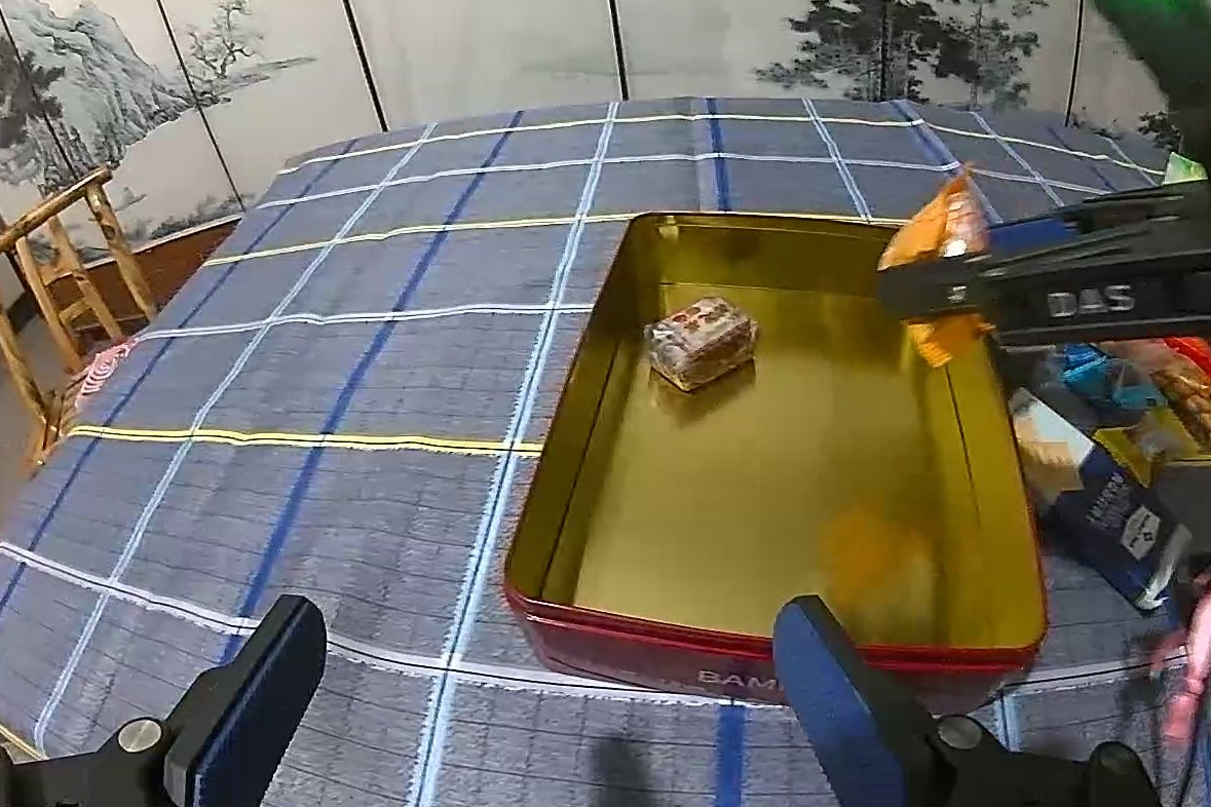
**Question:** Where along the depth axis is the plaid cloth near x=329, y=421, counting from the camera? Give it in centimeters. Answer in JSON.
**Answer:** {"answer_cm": 33.0}

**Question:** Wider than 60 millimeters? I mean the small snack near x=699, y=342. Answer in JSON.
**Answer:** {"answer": false}

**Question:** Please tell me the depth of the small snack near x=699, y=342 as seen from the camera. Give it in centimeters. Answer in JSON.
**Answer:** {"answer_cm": 28.7}

